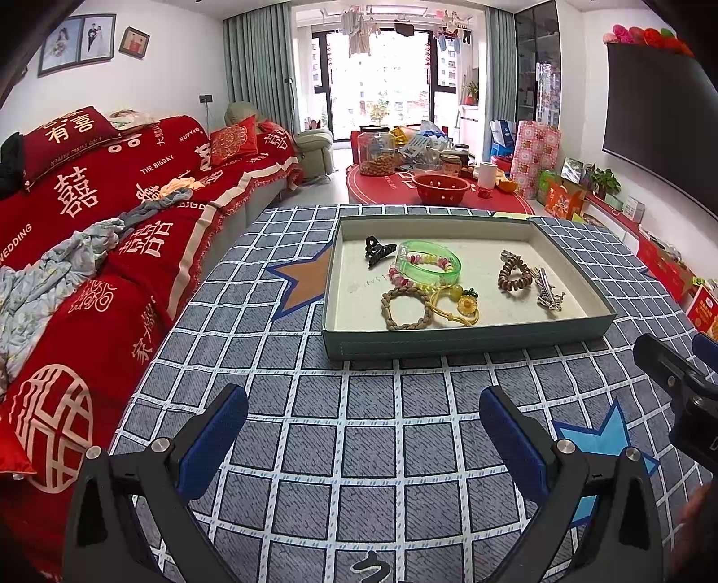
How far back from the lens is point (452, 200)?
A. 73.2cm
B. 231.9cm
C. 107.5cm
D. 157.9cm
A
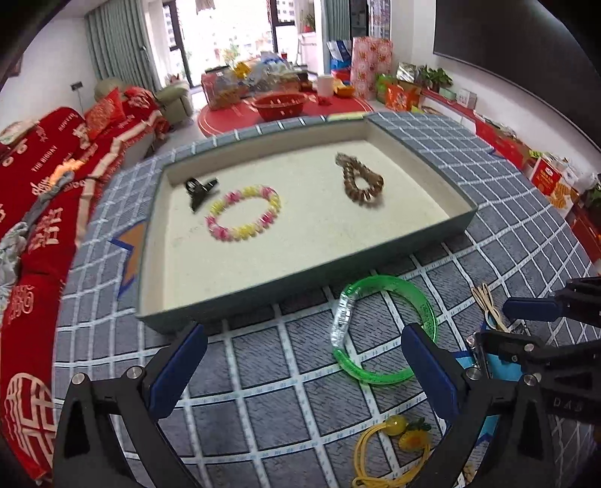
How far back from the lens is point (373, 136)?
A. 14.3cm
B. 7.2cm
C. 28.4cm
C
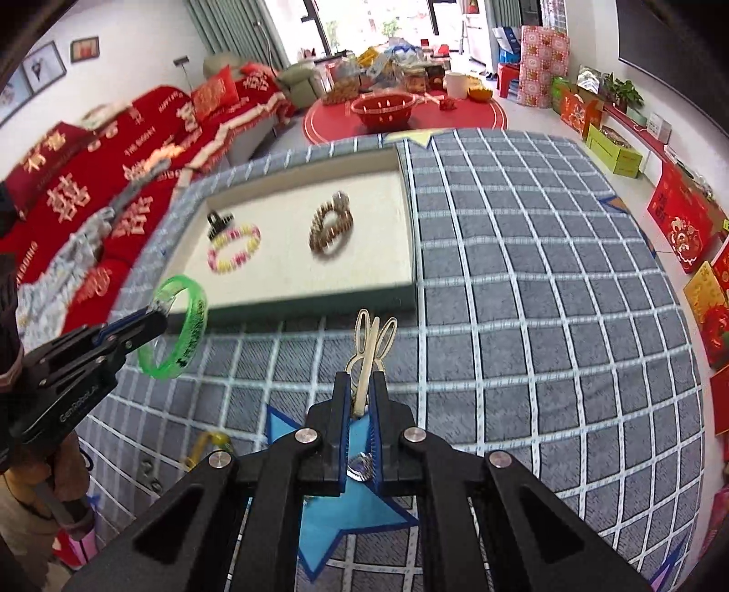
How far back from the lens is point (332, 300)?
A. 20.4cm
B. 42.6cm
A
